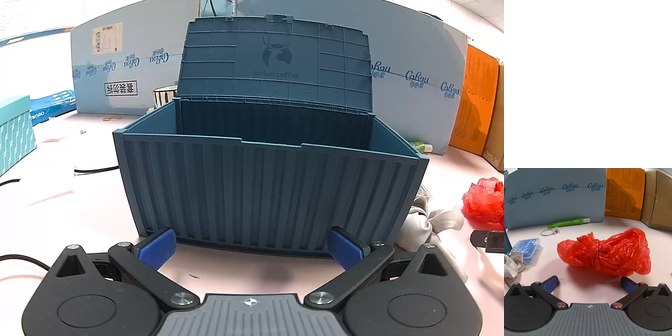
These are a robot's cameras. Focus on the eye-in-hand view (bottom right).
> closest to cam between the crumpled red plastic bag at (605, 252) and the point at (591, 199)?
The crumpled red plastic bag at (605, 252)
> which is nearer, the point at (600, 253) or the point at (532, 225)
The point at (600, 253)
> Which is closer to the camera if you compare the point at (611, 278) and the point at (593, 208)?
The point at (611, 278)
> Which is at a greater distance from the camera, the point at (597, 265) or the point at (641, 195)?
The point at (641, 195)
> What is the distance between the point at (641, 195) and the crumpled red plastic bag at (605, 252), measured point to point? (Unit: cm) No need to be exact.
41 cm
